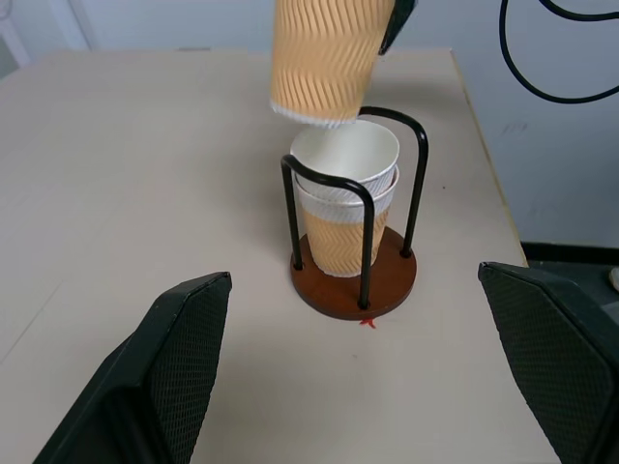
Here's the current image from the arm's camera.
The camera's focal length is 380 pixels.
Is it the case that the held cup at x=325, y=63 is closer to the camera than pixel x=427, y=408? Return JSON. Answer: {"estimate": true}
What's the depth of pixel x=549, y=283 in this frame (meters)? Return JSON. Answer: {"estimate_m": 0.077}
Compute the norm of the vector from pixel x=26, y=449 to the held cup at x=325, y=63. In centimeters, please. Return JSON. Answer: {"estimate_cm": 29.5}
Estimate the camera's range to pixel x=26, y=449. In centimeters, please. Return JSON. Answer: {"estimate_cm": 23.7}
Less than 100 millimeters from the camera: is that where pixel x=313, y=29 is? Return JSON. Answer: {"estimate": false}
